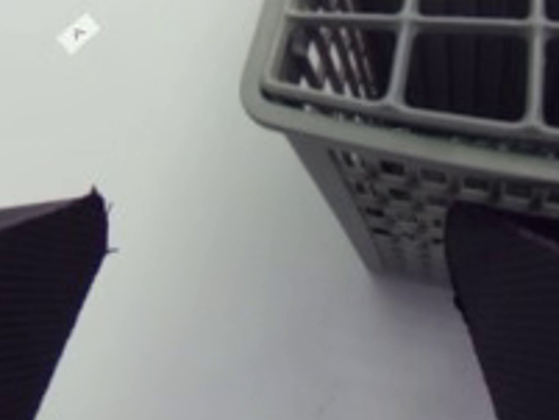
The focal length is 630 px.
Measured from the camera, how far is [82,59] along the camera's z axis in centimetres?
25.9

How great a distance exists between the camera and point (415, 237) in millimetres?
147

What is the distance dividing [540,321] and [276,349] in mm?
133

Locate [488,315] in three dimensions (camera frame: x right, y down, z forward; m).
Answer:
(0.031, 0.017, 0.093)

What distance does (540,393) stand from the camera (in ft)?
0.246

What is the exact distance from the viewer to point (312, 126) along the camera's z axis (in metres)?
0.101

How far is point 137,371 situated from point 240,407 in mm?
38

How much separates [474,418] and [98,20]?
0.220m

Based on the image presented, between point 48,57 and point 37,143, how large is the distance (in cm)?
4.3

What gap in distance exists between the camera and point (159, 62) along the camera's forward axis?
9.76 inches

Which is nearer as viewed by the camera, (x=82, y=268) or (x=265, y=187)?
(x=82, y=268)

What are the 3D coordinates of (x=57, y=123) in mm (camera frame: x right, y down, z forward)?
(-93, -33, 251)

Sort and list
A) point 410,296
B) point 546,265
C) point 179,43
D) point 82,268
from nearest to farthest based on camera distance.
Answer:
1. point 546,265
2. point 82,268
3. point 410,296
4. point 179,43

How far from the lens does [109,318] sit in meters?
0.217

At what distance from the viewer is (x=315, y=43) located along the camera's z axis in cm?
11.3

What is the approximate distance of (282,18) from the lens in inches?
4.19

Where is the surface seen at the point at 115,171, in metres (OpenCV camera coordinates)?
(-0.063, -0.013, 0.236)

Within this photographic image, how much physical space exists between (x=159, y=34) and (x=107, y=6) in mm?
36

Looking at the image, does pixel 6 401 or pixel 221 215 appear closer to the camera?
pixel 6 401

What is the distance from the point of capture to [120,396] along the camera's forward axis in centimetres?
20.7

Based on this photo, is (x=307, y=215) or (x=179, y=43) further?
(x=179, y=43)

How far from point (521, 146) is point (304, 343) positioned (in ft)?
0.401

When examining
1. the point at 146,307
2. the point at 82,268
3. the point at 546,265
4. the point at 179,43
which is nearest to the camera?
the point at 546,265
